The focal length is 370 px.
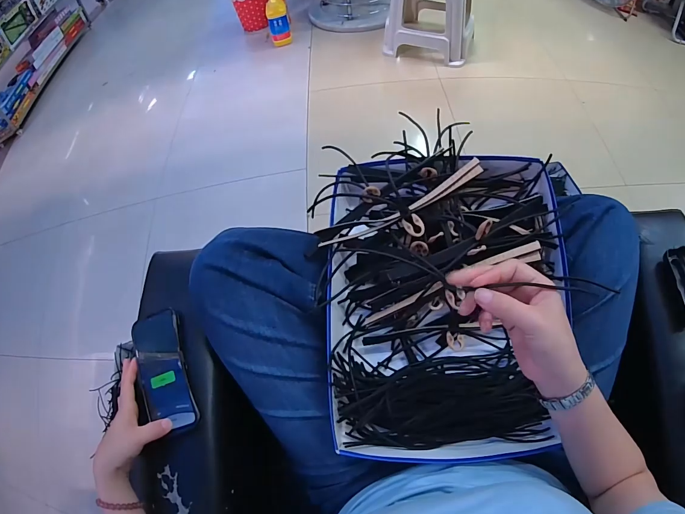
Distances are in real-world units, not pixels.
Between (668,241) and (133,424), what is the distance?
0.780m

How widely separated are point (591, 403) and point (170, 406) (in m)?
0.470

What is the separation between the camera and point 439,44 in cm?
130.7

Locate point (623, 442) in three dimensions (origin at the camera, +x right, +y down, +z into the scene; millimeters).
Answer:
(286, 201, 268)

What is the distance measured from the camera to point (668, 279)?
0.364m

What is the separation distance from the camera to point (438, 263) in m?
0.394

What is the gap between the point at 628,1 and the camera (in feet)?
4.820

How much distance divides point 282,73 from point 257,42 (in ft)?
1.438

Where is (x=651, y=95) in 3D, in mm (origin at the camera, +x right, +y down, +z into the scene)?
(1605, -880, 1310)

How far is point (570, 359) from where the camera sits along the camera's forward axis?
0.853 feet

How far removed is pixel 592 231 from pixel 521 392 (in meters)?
0.216

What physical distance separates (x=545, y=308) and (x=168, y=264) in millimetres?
500

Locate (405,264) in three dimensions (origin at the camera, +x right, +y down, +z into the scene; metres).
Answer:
(0.067, 0.008, 0.390)

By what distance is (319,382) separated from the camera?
407 mm

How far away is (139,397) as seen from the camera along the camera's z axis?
40.6 cm

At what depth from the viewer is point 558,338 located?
0.258m

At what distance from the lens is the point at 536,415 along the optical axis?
0.379 meters

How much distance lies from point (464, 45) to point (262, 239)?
4.554 ft
